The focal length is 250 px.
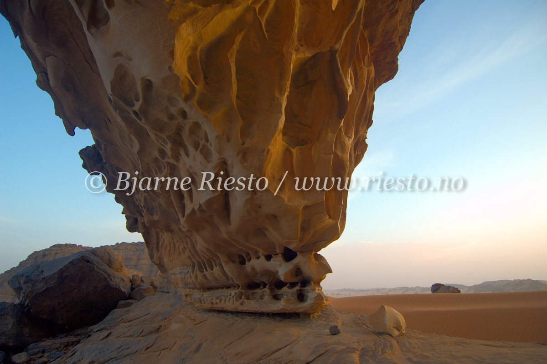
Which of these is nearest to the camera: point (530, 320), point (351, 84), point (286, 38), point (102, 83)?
point (286, 38)

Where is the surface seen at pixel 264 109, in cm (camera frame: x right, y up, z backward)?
(-11, 84, -294)

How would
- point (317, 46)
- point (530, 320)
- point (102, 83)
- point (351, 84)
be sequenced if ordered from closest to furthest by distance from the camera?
point (317, 46) < point (351, 84) < point (102, 83) < point (530, 320)

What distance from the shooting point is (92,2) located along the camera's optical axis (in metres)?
2.91

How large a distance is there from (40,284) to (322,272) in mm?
6564

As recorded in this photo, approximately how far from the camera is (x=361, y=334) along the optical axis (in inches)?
143

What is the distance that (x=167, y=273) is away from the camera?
26.0 ft

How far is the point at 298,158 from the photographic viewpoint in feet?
11.8

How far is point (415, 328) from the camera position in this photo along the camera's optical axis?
6.83 metres

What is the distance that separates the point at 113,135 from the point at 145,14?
399 centimetres

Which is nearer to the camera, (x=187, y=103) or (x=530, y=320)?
(x=187, y=103)

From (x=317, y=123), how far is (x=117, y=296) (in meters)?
7.31

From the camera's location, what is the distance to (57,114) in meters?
5.57

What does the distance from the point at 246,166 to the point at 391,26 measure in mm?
3780

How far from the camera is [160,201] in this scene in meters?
5.42

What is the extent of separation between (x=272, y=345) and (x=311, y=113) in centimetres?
309

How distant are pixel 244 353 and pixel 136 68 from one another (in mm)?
3713

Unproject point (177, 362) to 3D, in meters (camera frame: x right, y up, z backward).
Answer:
(-1.40, -2.63, -3.72)

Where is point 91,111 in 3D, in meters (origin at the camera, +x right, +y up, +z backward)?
(-3.79, 1.46, -5.31)

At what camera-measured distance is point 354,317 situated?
484cm

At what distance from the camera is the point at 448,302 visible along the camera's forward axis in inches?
373

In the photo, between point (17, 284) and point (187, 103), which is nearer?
point (187, 103)

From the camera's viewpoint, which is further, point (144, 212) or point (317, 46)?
point (144, 212)
